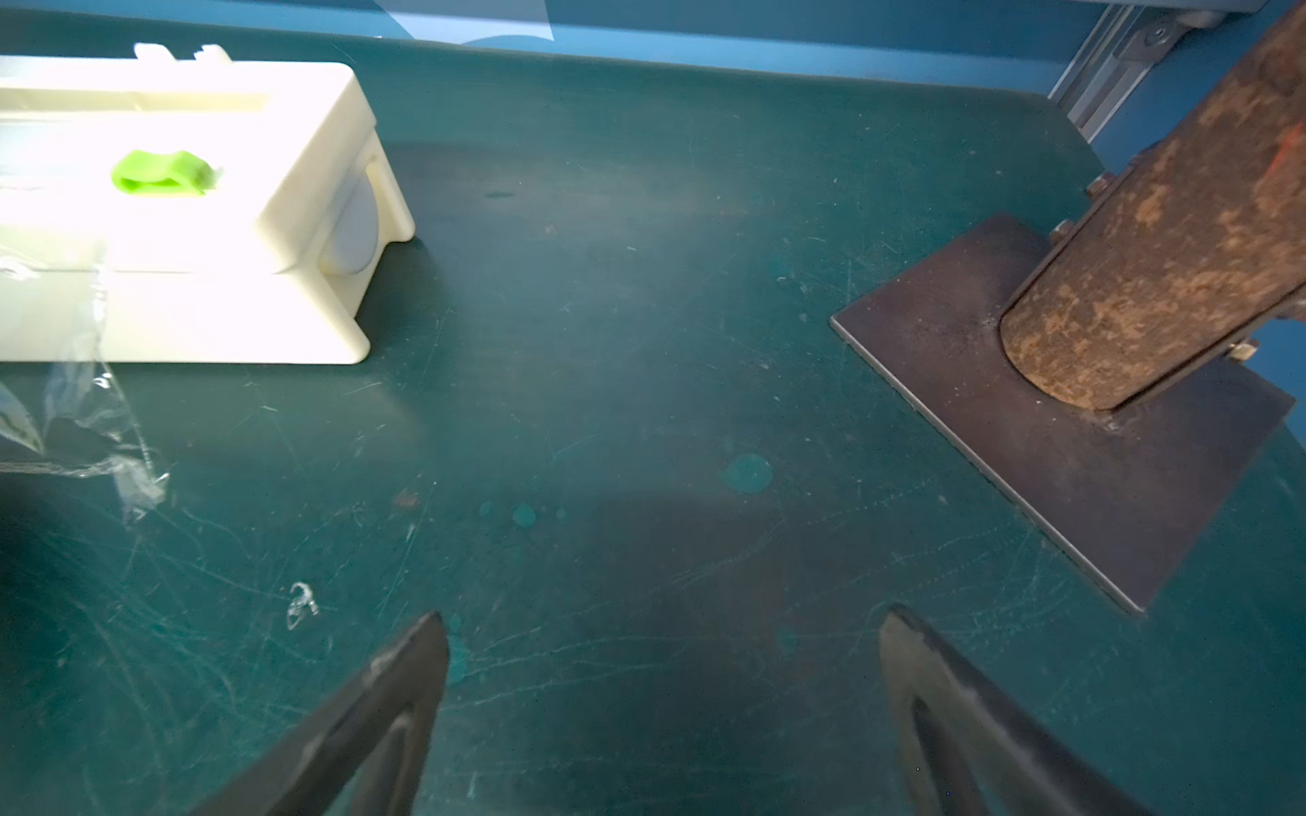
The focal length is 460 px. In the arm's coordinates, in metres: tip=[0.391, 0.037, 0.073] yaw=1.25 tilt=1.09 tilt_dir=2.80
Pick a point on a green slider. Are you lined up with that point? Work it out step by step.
Green slider: at (147, 174)
Where the gripper would land if lowered straight down: (644, 688)
Gap right in the image ≈ -0.162 m
Gap up in the image ≈ 0.119 m
Image right, in the arm's axes = (cos(yaw), sin(yaw)) = (cos(1.25), sin(1.25)) = (0.315, 0.949)
Image up, in the arm's axes = (-sin(yaw), cos(yaw)) = (-0.949, 0.315)
Move = gap right · image right + gap up · image up = -0.162 · (0.315, 0.949) + 0.119 · (-0.949, 0.315) = (-0.164, -0.116) m
Target = tip + move = (0.391, 0.037) + (-0.164, -0.116) = (0.227, -0.079) m
Distance to move = √((-0.164)² + (-0.116)²) = 0.201 m
Lined up (within 0.02 m)? 0.201 ≥ 0.02, so no
